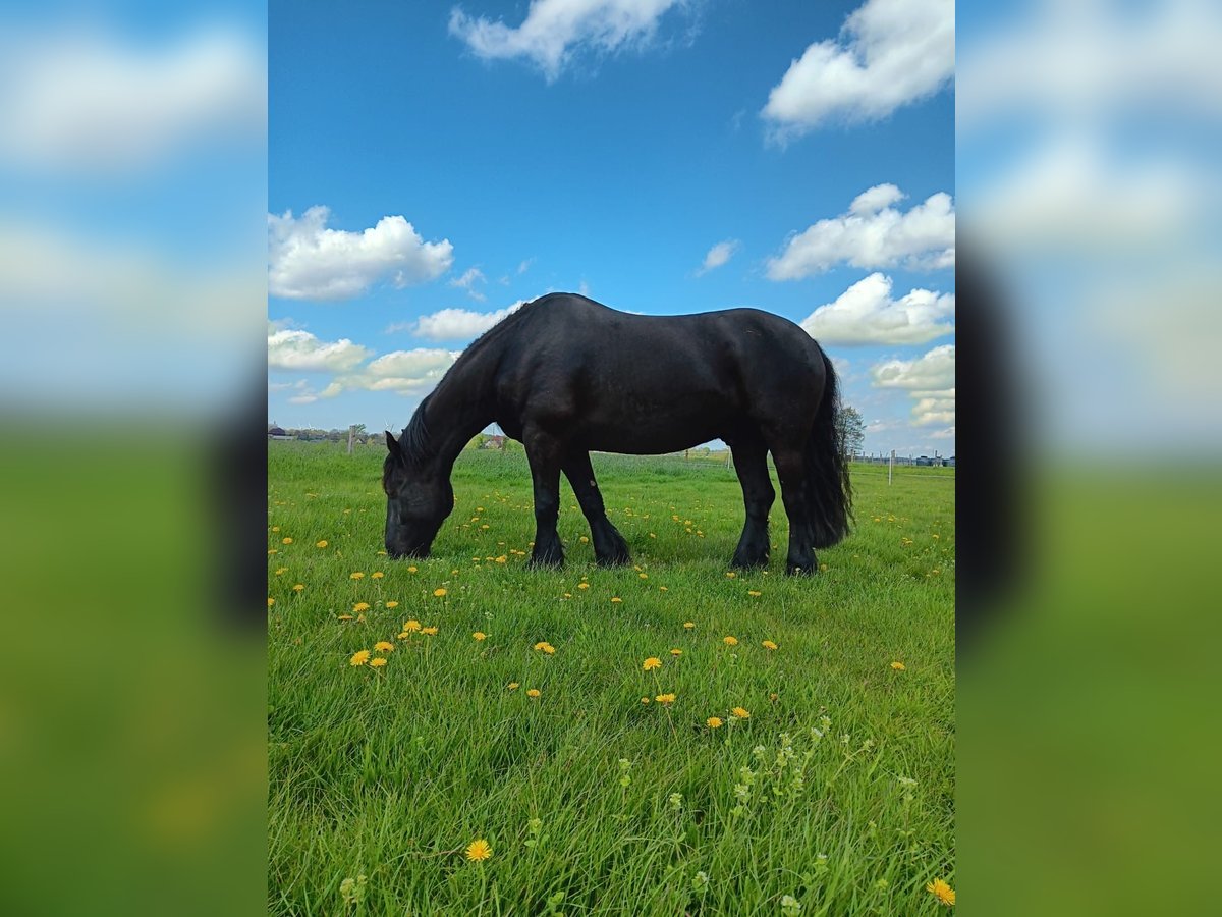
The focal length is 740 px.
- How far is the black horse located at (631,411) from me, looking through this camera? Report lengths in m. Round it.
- 4.0 m.
